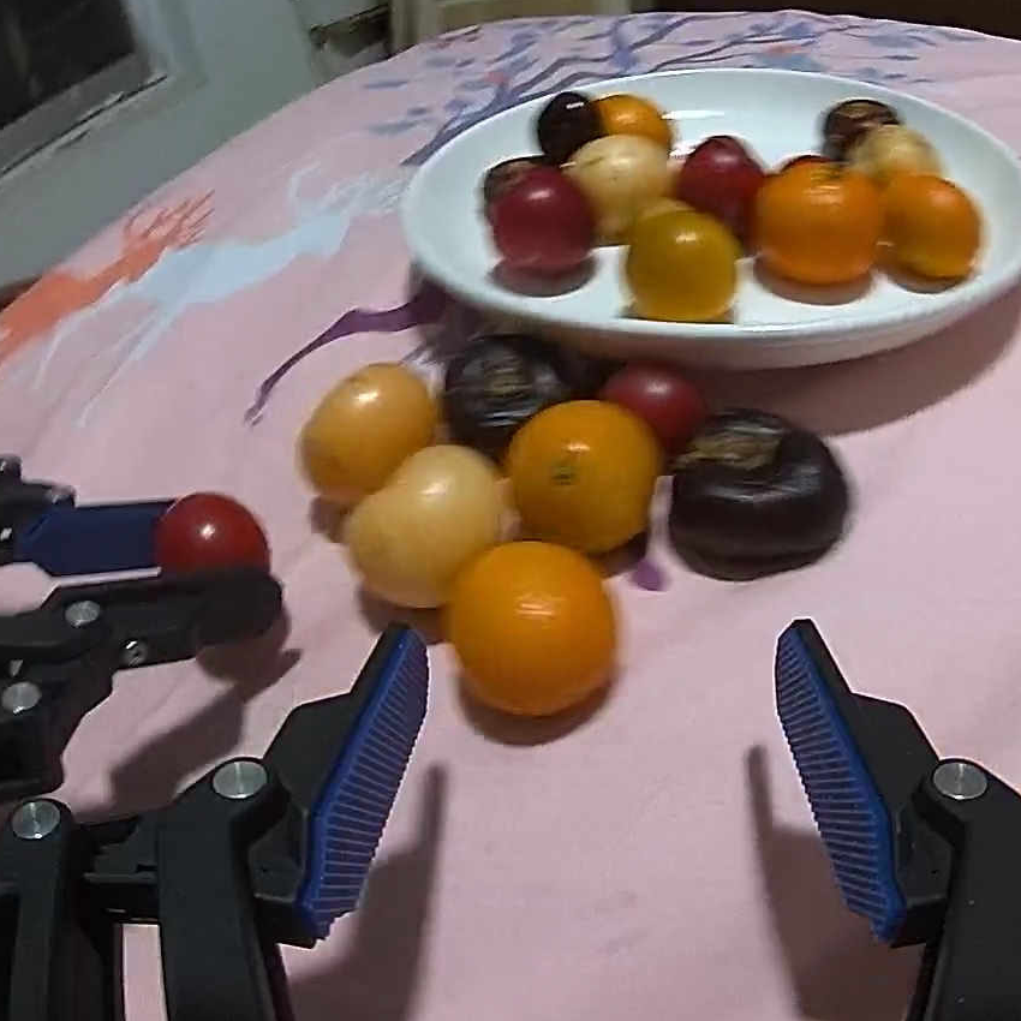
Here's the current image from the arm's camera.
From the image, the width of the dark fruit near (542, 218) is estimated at 3.5 cm.
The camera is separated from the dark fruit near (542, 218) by 24.5 cm.
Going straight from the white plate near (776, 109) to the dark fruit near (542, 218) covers 18.6 cm.
